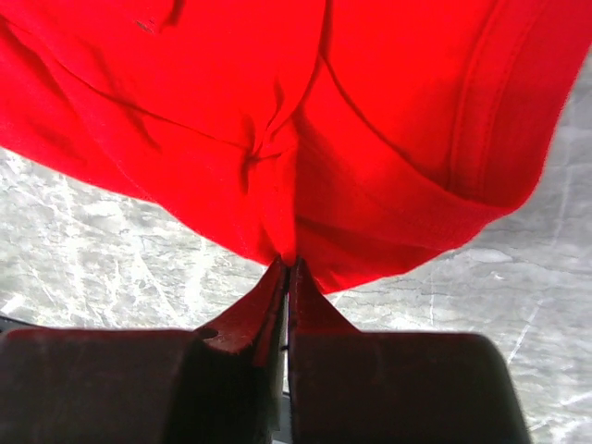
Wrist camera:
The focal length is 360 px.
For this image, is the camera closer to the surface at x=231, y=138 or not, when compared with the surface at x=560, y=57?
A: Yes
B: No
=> B: No
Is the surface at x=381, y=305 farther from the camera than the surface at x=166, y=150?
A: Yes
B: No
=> A: Yes
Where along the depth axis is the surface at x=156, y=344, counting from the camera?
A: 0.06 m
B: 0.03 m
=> B: 0.03 m
